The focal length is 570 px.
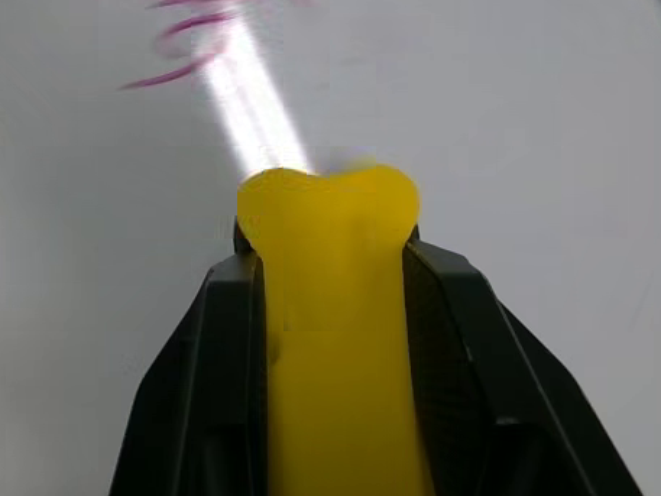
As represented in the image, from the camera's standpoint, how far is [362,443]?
0.082 metres

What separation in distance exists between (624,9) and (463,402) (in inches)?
4.56

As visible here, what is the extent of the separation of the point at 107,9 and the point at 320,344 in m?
0.094

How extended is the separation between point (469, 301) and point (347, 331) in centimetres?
2.0

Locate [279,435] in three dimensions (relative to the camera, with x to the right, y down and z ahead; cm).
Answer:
(-0.7, 2.6, 8.0)

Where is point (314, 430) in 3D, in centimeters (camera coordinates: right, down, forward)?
(-0.2, 2.5, 8.1)

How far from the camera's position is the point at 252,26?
0.127m

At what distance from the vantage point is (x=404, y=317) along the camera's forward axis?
91mm

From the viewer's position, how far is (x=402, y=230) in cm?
9.5

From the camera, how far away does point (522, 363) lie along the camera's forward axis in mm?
69

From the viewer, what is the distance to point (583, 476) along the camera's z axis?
0.062m

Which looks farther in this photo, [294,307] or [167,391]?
[294,307]

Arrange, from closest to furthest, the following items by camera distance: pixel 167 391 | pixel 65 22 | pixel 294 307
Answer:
pixel 167 391, pixel 294 307, pixel 65 22

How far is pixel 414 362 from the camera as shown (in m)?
0.086

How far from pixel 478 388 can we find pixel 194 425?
0.032 m

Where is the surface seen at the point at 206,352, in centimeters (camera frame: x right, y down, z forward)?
(-1.5, 1.2, 6.7)

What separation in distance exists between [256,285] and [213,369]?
0.060ft

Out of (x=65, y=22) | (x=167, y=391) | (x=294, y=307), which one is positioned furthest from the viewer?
(x=65, y=22)

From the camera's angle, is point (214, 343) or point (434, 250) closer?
point (214, 343)

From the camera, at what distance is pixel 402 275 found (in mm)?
93

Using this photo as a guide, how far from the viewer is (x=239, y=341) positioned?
0.068m

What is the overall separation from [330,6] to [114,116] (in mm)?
56

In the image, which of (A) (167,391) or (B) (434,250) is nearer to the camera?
(A) (167,391)
